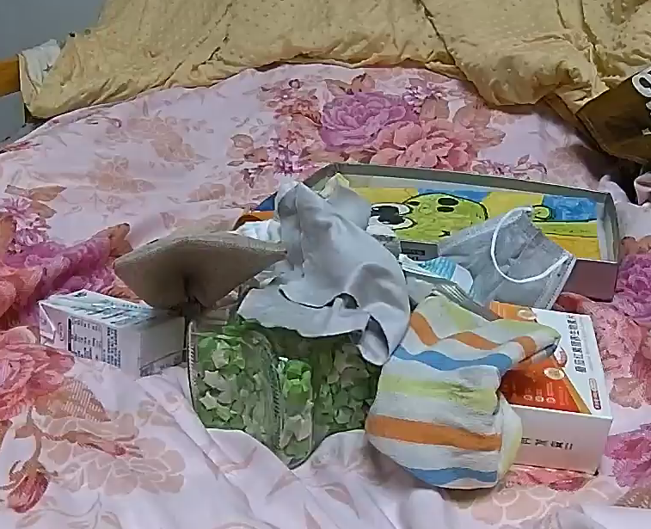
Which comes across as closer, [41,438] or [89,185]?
[41,438]

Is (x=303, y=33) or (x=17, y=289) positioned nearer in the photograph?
(x=17, y=289)

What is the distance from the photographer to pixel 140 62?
1.051 m

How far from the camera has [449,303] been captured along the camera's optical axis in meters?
0.396

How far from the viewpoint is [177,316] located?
1.516ft

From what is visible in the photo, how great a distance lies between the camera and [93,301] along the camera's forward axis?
1.547ft

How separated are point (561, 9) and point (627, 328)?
0.767m

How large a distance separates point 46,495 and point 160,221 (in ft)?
1.357

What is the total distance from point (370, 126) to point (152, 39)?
51.1 cm

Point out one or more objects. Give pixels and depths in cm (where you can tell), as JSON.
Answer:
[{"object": "beige insole", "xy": [190, 273], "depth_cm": 42.1}, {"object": "orange-and-white box", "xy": [568, 397], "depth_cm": 34.8}, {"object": "grey cloth", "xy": [338, 269], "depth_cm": 38.9}, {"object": "shallow tray", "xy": [608, 226]}, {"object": "face mask", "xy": [518, 261], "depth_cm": 47.0}, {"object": "striped sock", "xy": [450, 397], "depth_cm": 31.1}]

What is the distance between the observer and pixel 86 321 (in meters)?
0.442

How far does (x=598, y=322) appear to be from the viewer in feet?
1.468

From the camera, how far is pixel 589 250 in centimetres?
63.5

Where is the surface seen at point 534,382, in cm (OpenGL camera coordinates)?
(12.4, -6.9, -36.2)

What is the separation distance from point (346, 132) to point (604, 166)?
360 mm

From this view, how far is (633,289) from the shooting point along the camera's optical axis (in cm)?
52.4

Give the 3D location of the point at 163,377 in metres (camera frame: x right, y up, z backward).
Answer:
(-0.111, -0.072, -0.420)
